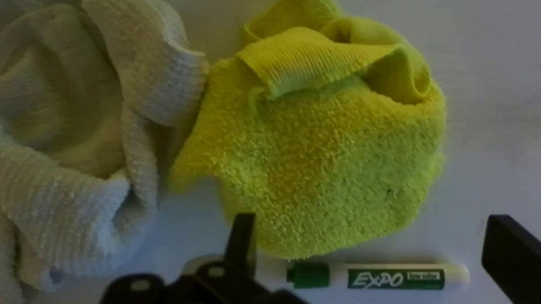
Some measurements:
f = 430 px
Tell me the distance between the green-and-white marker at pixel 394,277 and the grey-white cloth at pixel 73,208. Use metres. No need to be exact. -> They're about 0.20 metres apart.
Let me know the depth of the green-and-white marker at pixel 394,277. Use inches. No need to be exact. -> About 11 inches.
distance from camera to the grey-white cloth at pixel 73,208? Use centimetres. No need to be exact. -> Roughly 22 centimetres.
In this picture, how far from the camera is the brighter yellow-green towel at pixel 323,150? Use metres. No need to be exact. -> Roughly 0.21 metres from the viewpoint.
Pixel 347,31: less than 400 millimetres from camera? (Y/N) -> Y.
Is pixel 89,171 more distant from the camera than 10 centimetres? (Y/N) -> Y.
